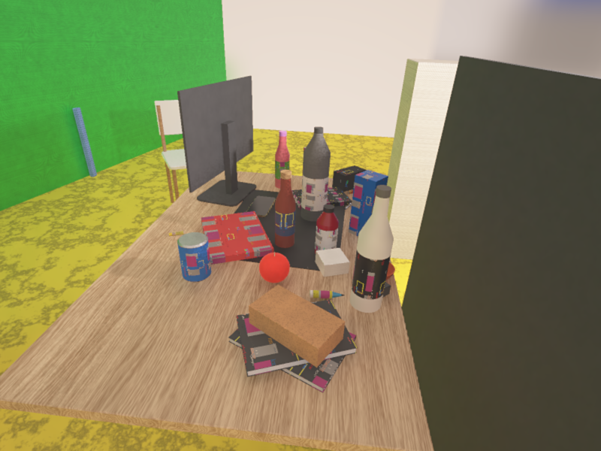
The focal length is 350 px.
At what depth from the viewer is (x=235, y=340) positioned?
71.9 centimetres

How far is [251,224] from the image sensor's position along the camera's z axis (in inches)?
44.45

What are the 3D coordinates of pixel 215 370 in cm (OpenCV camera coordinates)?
(-16.3, 27.6, 66.8)

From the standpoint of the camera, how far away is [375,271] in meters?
0.77

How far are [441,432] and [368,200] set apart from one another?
33.21 inches

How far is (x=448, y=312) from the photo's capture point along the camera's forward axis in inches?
48.05

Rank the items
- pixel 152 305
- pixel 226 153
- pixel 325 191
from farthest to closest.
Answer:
pixel 226 153
pixel 325 191
pixel 152 305

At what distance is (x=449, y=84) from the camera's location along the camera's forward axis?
1.88 meters

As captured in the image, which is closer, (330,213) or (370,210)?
(330,213)

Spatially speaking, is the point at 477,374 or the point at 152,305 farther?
the point at 477,374

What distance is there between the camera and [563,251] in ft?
2.18

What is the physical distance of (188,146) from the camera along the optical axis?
3.522 ft

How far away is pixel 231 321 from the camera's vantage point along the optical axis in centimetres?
78.2

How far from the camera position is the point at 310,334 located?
656 mm

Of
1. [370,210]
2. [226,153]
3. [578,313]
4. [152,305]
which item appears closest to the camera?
[578,313]

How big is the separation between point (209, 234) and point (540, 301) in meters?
0.85

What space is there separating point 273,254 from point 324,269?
0.14 metres

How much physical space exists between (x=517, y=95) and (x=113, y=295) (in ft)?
3.65

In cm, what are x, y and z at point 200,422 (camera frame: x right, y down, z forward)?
(-16.5, 32.5, 57.9)

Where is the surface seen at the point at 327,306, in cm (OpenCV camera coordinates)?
(6.1, 18.4, 79.8)

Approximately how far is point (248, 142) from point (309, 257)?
2.290 feet

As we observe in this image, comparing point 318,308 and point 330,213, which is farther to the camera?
point 330,213

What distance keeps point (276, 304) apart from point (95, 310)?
1.381 ft
